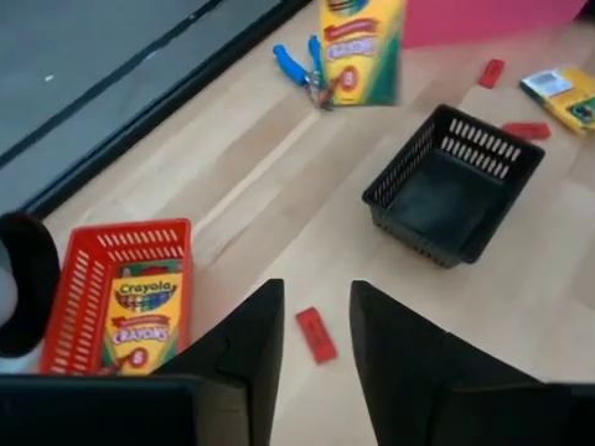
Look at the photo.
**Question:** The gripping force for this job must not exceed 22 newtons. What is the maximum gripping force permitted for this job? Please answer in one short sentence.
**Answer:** The maximum permitted gripping force is 22 newtons.

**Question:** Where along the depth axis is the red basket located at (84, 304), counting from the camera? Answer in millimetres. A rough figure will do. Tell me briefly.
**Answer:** Depth: 358 mm.

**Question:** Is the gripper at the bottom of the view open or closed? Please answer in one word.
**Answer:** Open

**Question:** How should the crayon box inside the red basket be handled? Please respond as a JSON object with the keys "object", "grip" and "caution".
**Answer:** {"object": "crayon box", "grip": "gentle pinch on opposite sides", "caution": "avoid crushing the cardboard or catching the basket rim"}

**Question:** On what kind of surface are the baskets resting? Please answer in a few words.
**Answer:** A light wooden tabletop.

